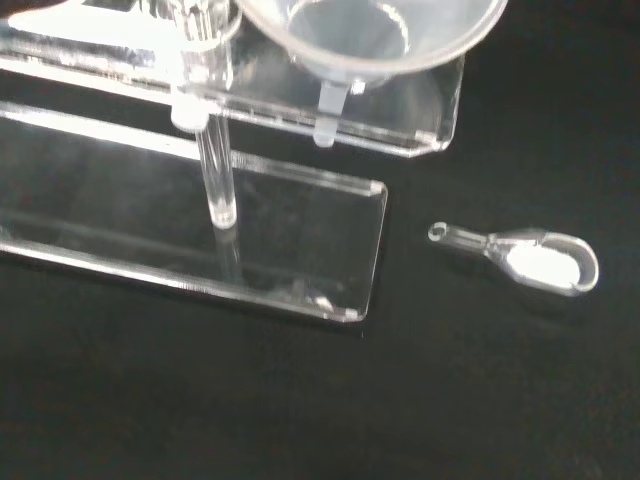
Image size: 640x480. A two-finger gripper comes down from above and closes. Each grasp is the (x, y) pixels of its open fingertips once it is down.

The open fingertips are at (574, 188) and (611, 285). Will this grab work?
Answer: No

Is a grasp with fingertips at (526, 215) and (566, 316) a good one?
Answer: Yes

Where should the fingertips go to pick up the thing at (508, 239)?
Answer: [[531, 280], [550, 228]]

